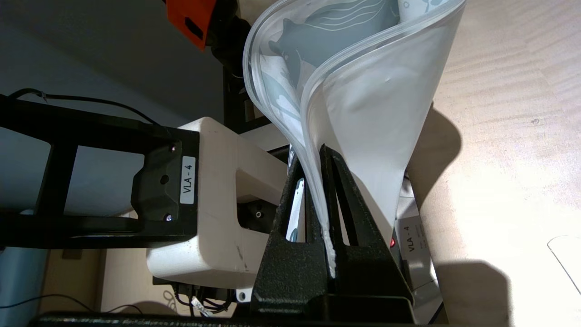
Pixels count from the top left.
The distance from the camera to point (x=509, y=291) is 22 centimeters.
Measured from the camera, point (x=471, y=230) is 25 centimeters away.
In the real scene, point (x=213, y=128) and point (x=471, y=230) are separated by 25 centimeters, point to point.
